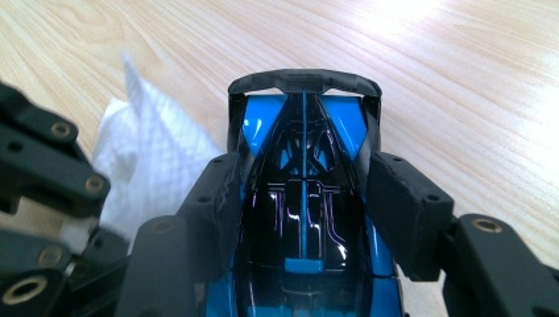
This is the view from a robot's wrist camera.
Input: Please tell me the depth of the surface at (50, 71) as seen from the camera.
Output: 19.9 cm, roughly.
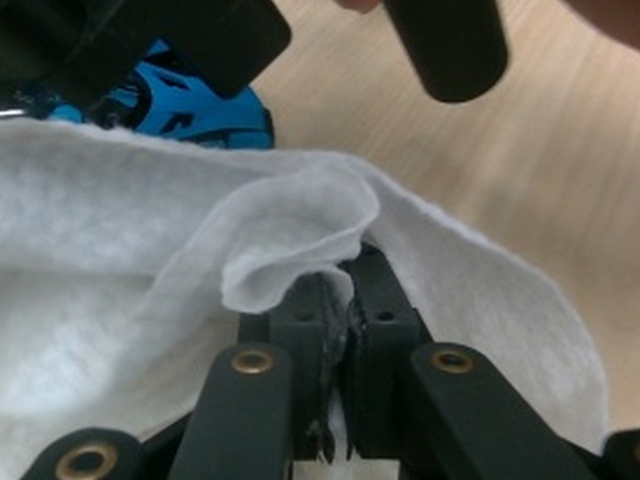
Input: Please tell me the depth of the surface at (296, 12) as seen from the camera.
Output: 18.4 cm, roughly.
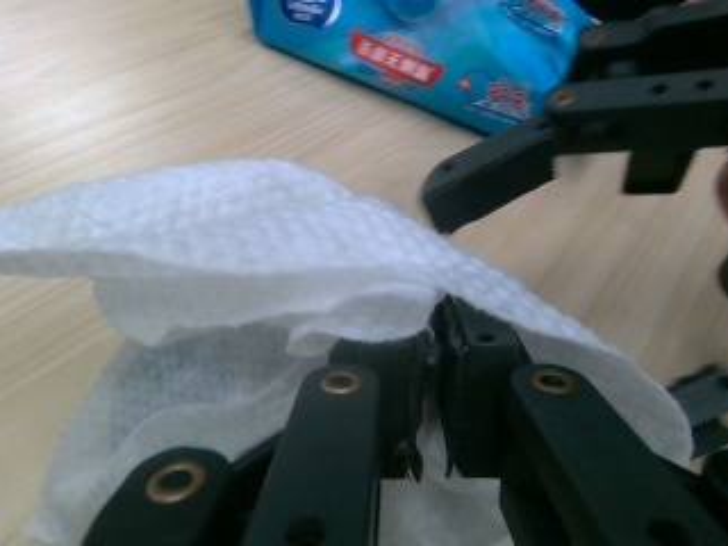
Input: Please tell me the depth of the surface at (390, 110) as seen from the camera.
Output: 28.9 cm, roughly.
